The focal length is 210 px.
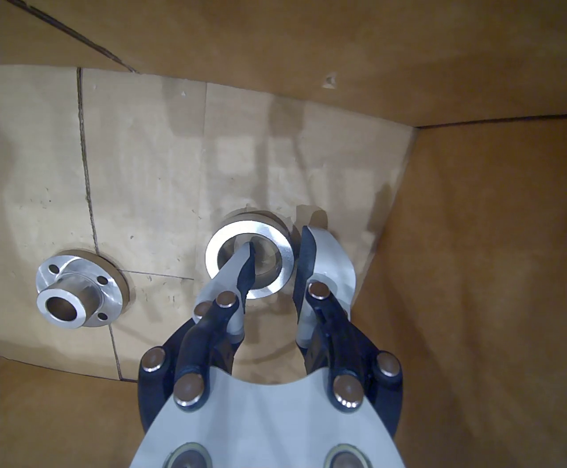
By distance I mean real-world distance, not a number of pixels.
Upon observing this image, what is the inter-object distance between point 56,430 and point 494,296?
0.278m

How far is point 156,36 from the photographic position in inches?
2.41

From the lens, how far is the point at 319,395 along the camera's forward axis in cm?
5.8

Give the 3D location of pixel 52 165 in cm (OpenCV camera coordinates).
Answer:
(-12.2, -4.0, 10.9)

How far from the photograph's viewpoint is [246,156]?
4.42 inches

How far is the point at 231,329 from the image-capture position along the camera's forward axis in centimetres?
8.1

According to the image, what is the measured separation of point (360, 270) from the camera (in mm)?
142

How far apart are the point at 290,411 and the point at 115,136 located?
13.9cm

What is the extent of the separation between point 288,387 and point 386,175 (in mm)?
114

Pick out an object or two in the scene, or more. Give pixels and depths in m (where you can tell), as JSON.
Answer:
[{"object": "ring", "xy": [216, 256]}, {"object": "flanged hub", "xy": [80, 291], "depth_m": 0.126}]

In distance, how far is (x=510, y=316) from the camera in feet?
0.216

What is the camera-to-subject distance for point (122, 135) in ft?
0.347

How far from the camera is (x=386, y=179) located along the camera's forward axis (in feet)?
0.397

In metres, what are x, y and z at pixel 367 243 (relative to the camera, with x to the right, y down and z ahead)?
(0.056, 0.004, 0.135)

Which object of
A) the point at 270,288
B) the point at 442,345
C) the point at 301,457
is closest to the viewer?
the point at 301,457

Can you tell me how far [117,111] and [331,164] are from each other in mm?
112

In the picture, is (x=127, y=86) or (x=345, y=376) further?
(x=127, y=86)

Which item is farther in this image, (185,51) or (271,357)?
(271,357)
